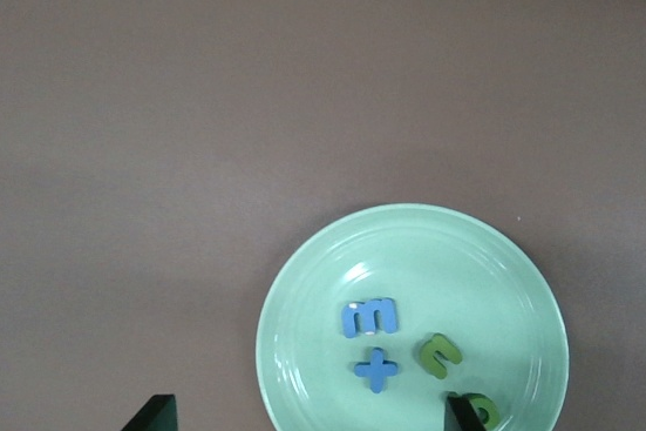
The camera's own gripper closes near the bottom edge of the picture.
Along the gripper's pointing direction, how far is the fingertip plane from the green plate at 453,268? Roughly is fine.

Approx. 15 centimeters.

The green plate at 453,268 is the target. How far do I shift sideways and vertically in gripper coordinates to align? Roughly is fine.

Shift 9 centimeters right and 4 centimeters up.

